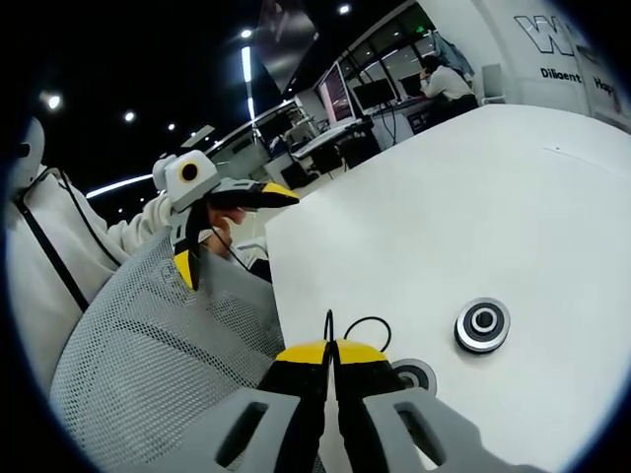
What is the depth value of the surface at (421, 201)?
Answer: 0.288 meters
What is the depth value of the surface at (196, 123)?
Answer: 3.278 meters
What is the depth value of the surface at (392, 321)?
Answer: 0.167 meters
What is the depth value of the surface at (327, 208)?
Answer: 0.435 meters
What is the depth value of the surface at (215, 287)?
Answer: 0.233 meters
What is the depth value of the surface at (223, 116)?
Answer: 3.711 meters
